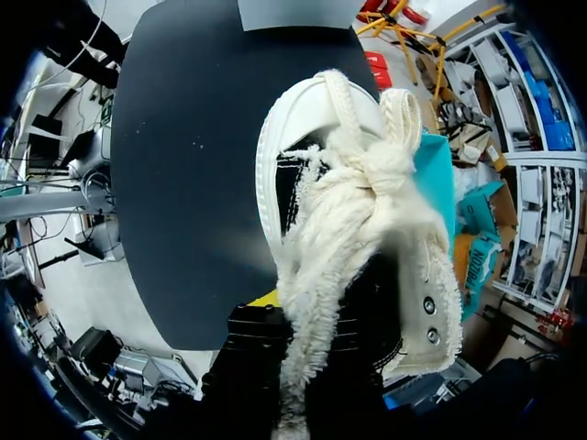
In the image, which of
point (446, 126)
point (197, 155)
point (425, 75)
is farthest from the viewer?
point (425, 75)

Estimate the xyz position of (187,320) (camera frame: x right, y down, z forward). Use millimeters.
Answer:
(-259, 248, 368)

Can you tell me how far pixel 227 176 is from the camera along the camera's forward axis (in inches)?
13.72

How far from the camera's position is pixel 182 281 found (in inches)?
14.04

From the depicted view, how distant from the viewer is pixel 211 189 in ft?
1.137

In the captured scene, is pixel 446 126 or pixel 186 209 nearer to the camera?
pixel 186 209

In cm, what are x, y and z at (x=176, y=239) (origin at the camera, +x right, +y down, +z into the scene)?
(-24.4, 4.5, 34.5)

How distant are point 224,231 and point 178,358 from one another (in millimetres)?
1613

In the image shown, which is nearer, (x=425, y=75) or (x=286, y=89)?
(x=286, y=89)

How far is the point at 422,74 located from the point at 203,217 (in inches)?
83.90

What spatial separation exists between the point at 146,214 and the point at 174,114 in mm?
222

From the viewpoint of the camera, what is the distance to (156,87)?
28.8 cm

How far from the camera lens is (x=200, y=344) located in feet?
1.248

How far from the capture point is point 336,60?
13.70 inches

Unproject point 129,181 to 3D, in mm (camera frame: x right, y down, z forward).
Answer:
(-368, -80, 310)

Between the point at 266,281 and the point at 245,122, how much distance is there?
12.85 inches

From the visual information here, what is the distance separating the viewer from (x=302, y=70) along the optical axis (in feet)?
1.119

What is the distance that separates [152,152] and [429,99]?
2.006m

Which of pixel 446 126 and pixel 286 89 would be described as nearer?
pixel 286 89

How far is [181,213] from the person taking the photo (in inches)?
13.43

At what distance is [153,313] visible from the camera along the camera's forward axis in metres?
0.353

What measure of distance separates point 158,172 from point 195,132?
0.377ft

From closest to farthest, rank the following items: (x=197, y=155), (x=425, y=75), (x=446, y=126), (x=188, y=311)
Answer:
1. (x=197, y=155)
2. (x=188, y=311)
3. (x=446, y=126)
4. (x=425, y=75)
